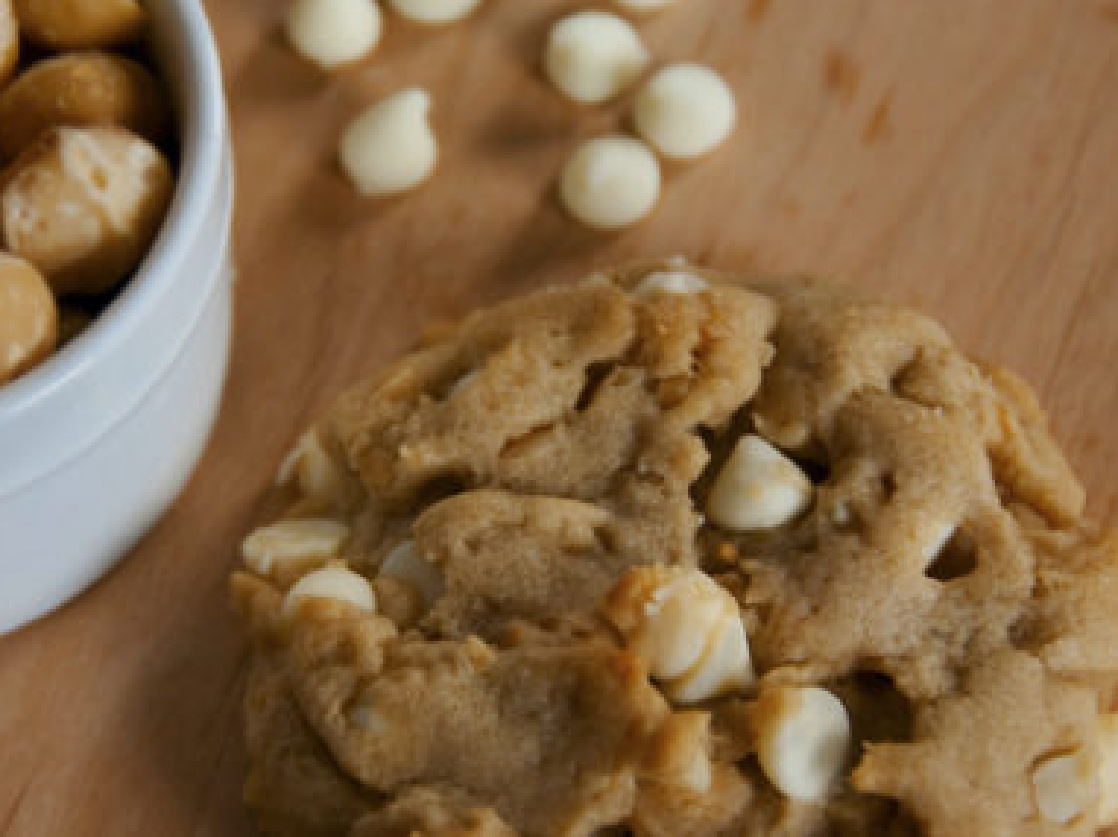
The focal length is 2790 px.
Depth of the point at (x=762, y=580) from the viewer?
25.5 cm
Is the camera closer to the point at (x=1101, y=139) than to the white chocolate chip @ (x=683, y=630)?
nope
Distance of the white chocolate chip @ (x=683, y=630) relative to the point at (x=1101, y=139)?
9.5 cm
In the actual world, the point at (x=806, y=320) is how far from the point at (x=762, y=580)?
3.1 cm
